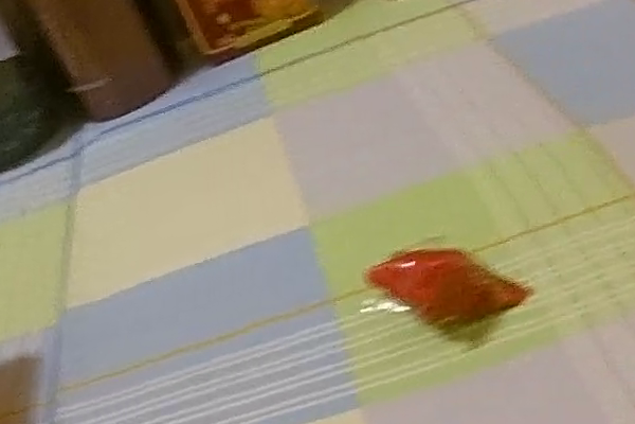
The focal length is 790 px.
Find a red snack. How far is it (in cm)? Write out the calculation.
Location: (446, 286)
Endpoints: (427, 320), (465, 253)
Apparent span = sqrt((465 - 427)^2 + (320 - 253)^2) = 77 px
Physical span: about 3.7 cm
Distance from the camera = focal length * physical span / apparent span = 790 * 3.7 / 77 = 38.0 cm
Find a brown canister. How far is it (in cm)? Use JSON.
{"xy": [70, 0], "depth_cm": 61.3}
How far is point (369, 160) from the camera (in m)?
0.505
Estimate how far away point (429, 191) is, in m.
0.462
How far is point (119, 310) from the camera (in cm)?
48.1
